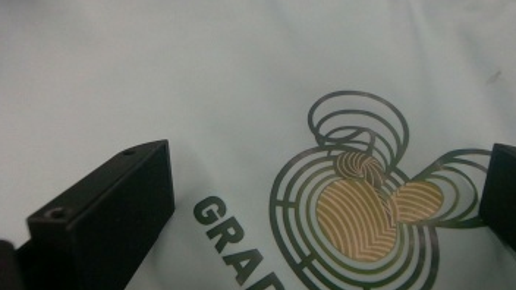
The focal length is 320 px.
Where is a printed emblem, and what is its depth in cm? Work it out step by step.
Pixel: (358, 214)
Endpoints: (285, 166), (437, 242)
Size in pixels = √((437 - 285)² + (242 - 166)²) = 170 px
True size ≈ 4.9 cm
Distance = focal length × true size / size in pixels = 320 × 4.9 / 170 = 9.2 cm
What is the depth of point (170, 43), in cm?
12.4
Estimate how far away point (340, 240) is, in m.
0.090
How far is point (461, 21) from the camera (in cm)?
13.0
